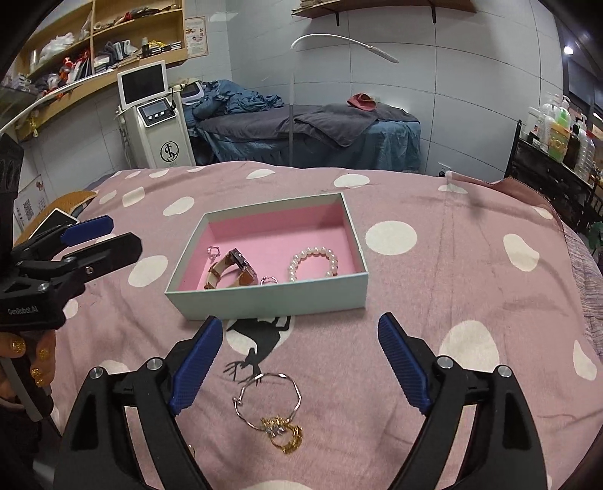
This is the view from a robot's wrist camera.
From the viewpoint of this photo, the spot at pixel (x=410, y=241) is 27.0cm away.
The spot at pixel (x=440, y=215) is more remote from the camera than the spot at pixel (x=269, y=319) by 7.2cm.
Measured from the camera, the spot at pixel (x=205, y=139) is 148.7cm away.
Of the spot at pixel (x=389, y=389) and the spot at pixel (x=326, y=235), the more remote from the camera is the spot at pixel (x=326, y=235).
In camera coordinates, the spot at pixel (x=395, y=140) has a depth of 80.1cm.
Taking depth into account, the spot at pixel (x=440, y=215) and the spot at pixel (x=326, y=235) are 17.5cm apart.
